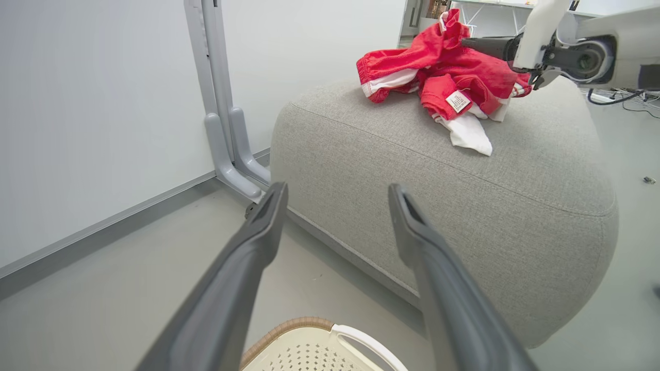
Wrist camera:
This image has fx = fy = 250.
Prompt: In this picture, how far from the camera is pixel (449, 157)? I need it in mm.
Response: Somewhere near 332 mm.

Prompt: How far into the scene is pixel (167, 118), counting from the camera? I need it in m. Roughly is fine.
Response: Looks like 0.55 m.

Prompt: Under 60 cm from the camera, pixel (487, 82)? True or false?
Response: True.

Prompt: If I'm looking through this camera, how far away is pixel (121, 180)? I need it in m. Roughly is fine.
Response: Approximately 0.52 m.

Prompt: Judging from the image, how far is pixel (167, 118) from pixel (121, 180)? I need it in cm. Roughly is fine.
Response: Close to 16 cm.

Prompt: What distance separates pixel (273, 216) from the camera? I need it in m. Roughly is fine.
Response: It's 0.09 m away.

